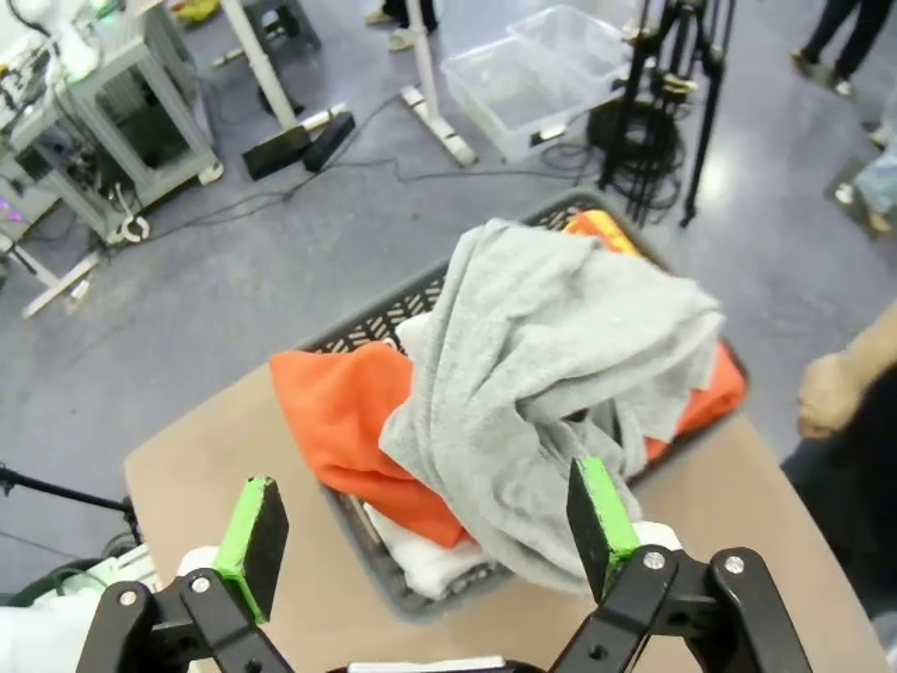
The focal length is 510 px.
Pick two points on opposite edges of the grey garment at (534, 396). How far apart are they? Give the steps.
Real size ≈ 13.9 cm
Endpoints: (422, 347), (643, 445)
Size in the image = √((643 - 422)² + (445 - 347)²) = 242 px
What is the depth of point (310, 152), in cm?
178.0
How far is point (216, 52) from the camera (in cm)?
236.0
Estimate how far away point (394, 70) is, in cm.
202.1
